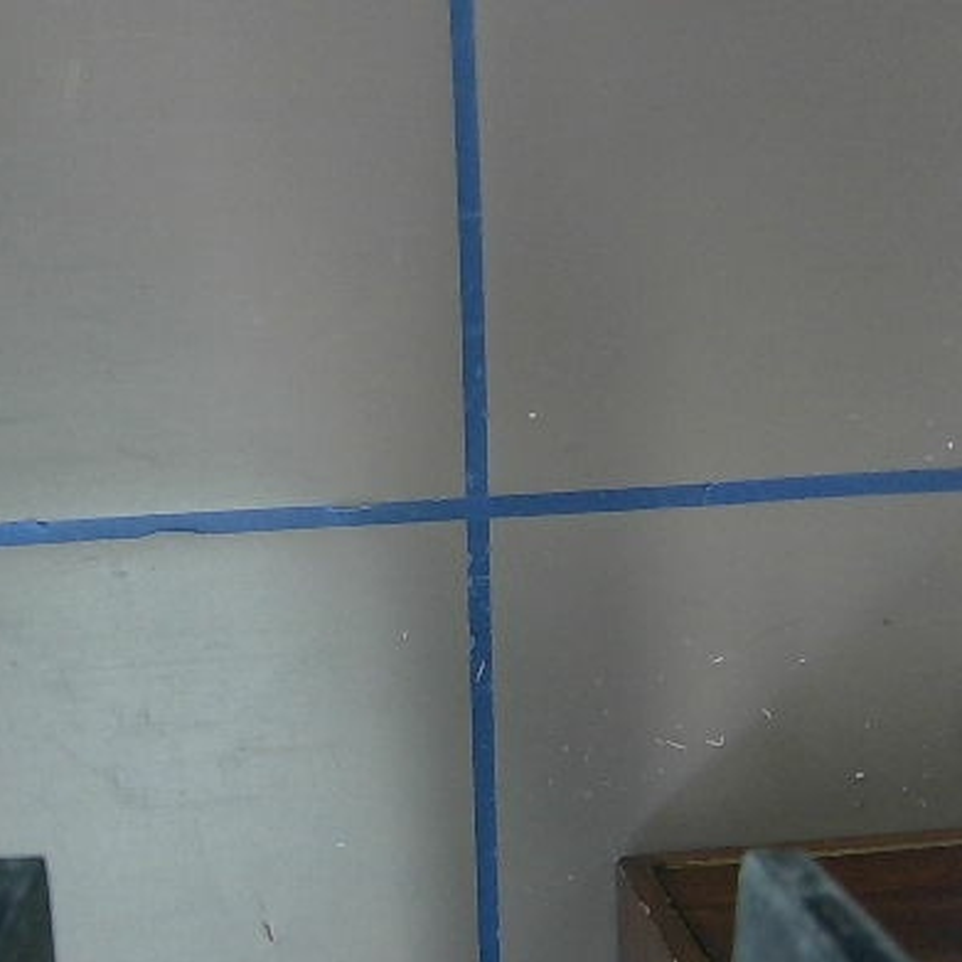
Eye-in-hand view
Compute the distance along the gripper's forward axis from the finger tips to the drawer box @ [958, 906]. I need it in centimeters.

28.0 cm

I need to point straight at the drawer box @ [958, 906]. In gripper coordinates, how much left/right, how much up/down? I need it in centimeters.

Right: 24.0 cm and down: 14.8 cm

